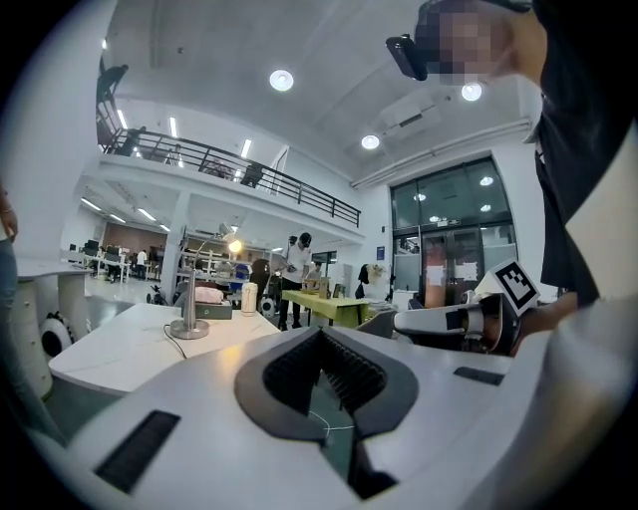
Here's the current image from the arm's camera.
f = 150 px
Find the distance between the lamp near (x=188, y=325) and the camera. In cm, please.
40.5 cm
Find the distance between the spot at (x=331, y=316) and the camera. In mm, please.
1420 mm
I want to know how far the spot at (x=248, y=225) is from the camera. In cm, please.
416.6 cm
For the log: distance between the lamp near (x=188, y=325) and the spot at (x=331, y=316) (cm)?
122.5 cm
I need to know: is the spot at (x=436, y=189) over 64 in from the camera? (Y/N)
Y
